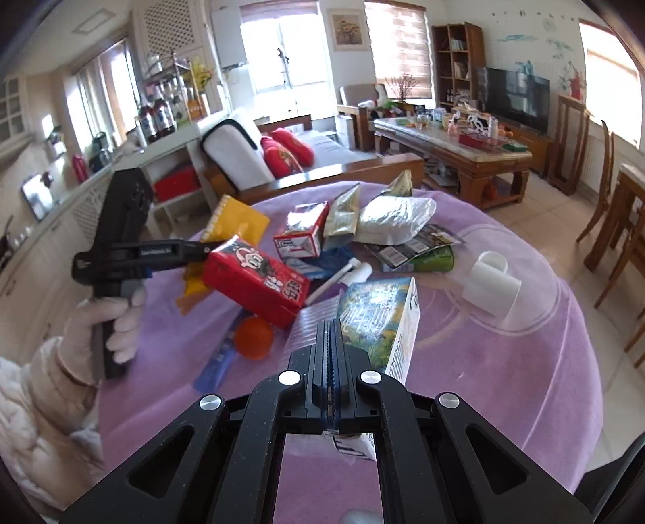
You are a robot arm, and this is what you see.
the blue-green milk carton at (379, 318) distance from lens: 14.8 cm
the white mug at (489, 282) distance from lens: 19.1 cm
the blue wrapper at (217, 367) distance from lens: 19.1 cm
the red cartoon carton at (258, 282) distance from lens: 18.8 cm
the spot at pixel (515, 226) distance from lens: 137.4 cm
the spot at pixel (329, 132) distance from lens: 306.8 cm
